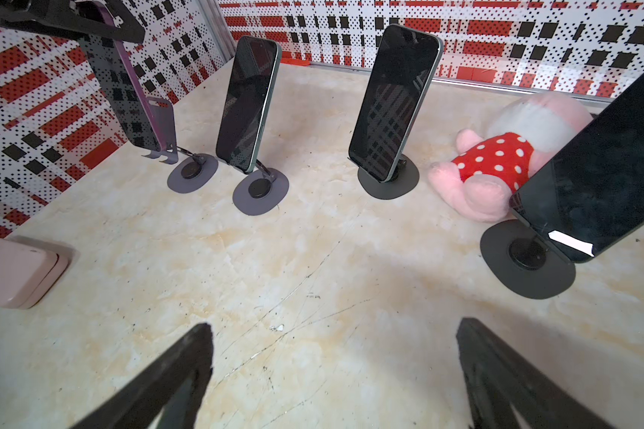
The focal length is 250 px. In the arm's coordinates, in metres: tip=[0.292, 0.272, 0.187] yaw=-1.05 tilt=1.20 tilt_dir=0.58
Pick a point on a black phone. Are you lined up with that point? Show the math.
Black phone: at (621, 171)
Where the gripper would land, going straight down: (363, 395)
Offset right in the picture ≈ 0.208 m
Offset up in the picture ≈ 0.110 m
Picture right, in the arm's axes = (cos(yaw), sin(yaw)) = (cos(-1.05), sin(-1.05)) = (0.498, -0.867)
Picture up, in the arm's axes = (-sin(yaw), cos(yaw)) = (0.867, 0.498)
Move = offset right × picture right + offset up × picture up = 0.208 × (0.498, -0.867) + 0.110 × (0.867, 0.498) = (0.199, -0.126) m
Target = tip + move = (0.292, 0.272) + (0.199, -0.126) = (0.491, 0.146) m
Distance to move = √(0.199² + (-0.126)²) = 0.236 m
Lined up (within 0.02 m)? 0.236 ≥ 0.02, so no
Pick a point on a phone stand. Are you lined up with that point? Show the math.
Phone stand: at (531, 269)
Where the gripper would land, going straight down: (363, 395)
Offset right in the picture ≈ 0.181 m
Offset up in the picture ≈ 0.094 m
Picture right, in the arm's axes = (cos(yaw), sin(yaw)) = (cos(-1.05), sin(-1.05)) = (0.498, -0.867)
Picture up, in the arm's axes = (-sin(yaw), cos(yaw)) = (0.867, 0.498)
Move = offset right × picture right + offset up × picture up = 0.181 × (0.498, -0.867) + 0.094 × (0.867, 0.498) = (0.172, -0.110) m
Target = tip + move = (0.292, 0.272) + (0.172, -0.110) = (0.464, 0.162) m
Distance to move = √(0.172² + (-0.110)²) = 0.204 m
Lined up (within 0.02 m)? 0.204 ≥ 0.02, so no
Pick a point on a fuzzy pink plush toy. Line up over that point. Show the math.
Fuzzy pink plush toy: at (475, 182)
Where the gripper would land, going straight down: (363, 395)
Offset right in the picture ≈ 0.125 m
Offset up in the picture ≈ 0.146 m
Picture right, in the arm's axes = (cos(yaw), sin(yaw)) = (cos(-1.05), sin(-1.05)) = (0.498, -0.867)
Picture up, in the arm's axes = (-sin(yaw), cos(yaw)) = (0.867, 0.498)
Move = offset right × picture right + offset up × picture up = 0.125 × (0.498, -0.867) + 0.146 × (0.867, 0.498) = (0.189, -0.036) m
Target = tip + move = (0.292, 0.272) + (0.189, -0.036) = (0.481, 0.236) m
Distance to move = √(0.189² + (-0.036)²) = 0.192 m
Lined up before moving (within 0.02 m)? 0.192 ≥ 0.02, so no
